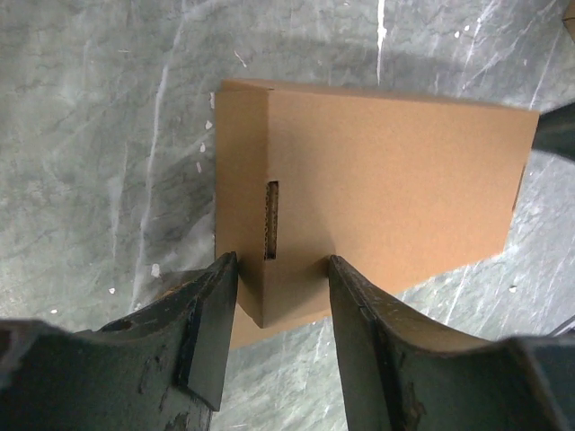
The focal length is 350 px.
point (271, 374) observed depth - 224 mm.
nearest to cam (point (356, 400)|point (269, 253)) - Point (356, 400).
point (120, 28)-to-point (392, 256) depth gap - 39 mm.
point (226, 223) range from camera - 160 mm.
sensor-to-point (472, 320) distance - 353 mm.
